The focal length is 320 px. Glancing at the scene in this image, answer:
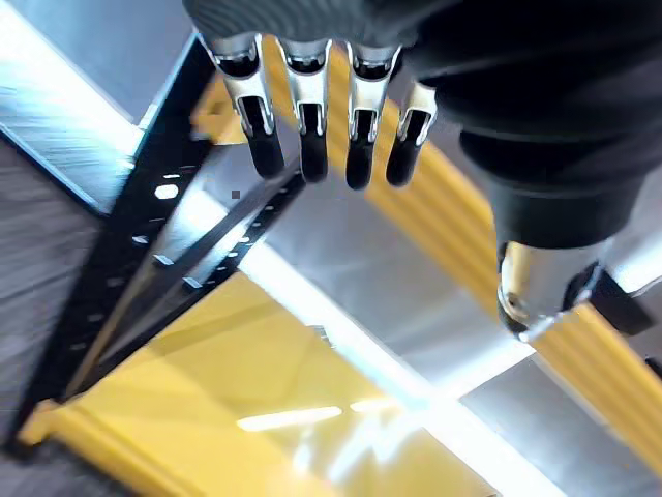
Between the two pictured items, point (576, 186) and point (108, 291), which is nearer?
point (576, 186)

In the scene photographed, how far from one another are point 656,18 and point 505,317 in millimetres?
86

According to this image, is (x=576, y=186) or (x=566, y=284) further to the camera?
(x=566, y=284)

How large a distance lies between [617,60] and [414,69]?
0.031 meters

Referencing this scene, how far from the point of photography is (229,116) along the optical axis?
159 millimetres

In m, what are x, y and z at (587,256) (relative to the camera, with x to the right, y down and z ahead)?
(0.058, -0.003, 0.074)

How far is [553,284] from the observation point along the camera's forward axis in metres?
0.085

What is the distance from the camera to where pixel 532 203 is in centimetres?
6.7

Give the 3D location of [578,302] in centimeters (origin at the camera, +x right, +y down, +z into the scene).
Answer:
(6.9, 1.0, 9.2)

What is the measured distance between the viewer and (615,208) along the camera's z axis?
64 millimetres

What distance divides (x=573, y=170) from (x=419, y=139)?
0.098 metres

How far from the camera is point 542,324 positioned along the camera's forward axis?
10.2 centimetres

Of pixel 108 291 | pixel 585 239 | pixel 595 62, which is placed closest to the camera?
pixel 595 62

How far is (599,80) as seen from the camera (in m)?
0.044

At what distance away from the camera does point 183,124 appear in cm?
15.5

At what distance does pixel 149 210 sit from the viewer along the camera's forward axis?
180 millimetres

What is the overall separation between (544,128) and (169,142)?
0.539 feet

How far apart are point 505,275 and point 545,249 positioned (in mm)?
23

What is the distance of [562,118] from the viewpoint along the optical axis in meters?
0.049

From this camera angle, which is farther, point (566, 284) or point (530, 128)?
point (566, 284)

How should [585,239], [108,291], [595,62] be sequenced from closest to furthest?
[595,62] < [585,239] < [108,291]

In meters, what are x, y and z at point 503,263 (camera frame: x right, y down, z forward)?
(0.049, -0.001, 0.095)
